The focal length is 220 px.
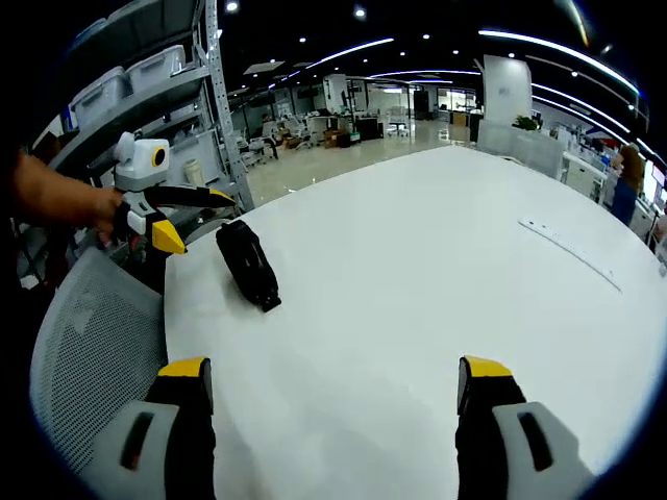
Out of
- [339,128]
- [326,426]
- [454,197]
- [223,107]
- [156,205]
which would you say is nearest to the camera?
[326,426]

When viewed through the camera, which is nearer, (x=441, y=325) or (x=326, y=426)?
(x=326, y=426)

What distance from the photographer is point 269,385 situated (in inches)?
6.69

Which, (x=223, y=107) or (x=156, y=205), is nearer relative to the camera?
(x=156, y=205)

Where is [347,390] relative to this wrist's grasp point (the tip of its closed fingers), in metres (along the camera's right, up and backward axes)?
(0.005, -0.050, -0.036)

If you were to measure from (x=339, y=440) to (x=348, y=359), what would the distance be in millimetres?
76

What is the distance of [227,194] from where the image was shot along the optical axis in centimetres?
81.4

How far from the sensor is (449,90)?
4.14 metres

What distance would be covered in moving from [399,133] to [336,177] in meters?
5.22

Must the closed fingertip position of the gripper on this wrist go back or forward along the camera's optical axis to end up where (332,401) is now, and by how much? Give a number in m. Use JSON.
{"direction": "forward", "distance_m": 0.029}

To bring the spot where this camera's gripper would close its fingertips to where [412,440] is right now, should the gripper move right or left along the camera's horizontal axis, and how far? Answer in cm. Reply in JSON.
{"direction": "right", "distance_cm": 5.3}

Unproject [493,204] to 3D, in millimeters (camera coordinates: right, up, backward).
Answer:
(331, 113, -371)

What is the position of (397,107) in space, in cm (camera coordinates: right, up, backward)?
(161.9, 401.3, -473.4)

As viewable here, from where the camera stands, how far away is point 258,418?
0.14 metres

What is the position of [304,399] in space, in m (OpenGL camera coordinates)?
(-0.027, -0.120, -0.158)

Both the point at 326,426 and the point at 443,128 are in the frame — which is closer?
the point at 326,426

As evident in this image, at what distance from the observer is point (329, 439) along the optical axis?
128 mm

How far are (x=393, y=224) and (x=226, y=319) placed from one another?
282mm

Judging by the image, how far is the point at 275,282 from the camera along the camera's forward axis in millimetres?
250

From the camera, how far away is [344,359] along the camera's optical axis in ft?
0.61

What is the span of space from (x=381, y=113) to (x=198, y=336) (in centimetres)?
604.9

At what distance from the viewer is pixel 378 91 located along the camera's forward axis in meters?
4.56

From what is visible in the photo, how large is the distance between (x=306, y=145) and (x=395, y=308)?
527.9cm

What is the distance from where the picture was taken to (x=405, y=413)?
13.8 cm

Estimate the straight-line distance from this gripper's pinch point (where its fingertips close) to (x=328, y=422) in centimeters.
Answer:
7.2

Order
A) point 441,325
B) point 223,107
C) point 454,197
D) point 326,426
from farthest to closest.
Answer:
point 223,107, point 454,197, point 441,325, point 326,426

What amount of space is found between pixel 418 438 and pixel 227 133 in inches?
39.18
